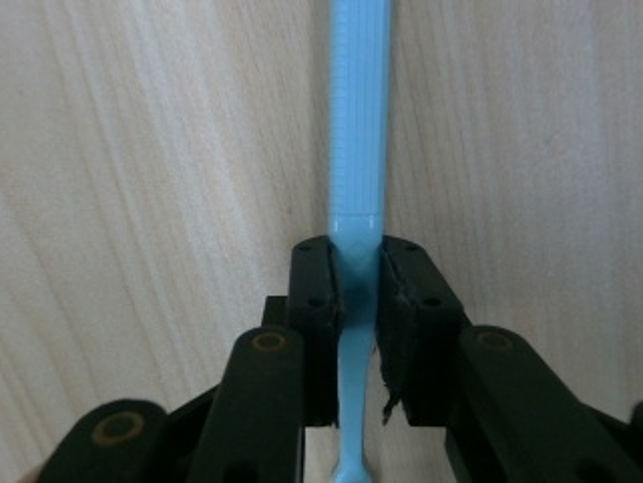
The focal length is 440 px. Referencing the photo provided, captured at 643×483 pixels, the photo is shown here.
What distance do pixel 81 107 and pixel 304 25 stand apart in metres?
0.056

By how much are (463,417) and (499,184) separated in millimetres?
59

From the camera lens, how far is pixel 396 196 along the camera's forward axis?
106 millimetres

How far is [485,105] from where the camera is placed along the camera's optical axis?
0.101 m

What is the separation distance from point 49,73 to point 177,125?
3.2 centimetres

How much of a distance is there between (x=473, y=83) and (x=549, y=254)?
0.046 metres

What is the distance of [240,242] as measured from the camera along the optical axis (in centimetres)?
11.0

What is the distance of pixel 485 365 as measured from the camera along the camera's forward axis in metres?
0.063

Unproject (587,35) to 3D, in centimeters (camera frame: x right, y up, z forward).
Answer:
(6.0, 4.6, 9.7)

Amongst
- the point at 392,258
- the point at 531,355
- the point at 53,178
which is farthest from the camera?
the point at 53,178

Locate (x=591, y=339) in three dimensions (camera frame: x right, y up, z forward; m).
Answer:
(0.071, -0.026, 0.115)

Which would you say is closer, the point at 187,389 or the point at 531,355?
the point at 531,355

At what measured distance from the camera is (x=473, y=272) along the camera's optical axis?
0.363ft

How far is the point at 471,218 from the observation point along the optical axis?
10.7cm

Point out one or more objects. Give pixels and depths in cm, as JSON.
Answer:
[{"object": "light blue plastic handle", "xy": [360, 131], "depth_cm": 8.4}]

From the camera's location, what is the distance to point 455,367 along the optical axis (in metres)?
0.069

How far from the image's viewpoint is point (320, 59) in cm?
9.9
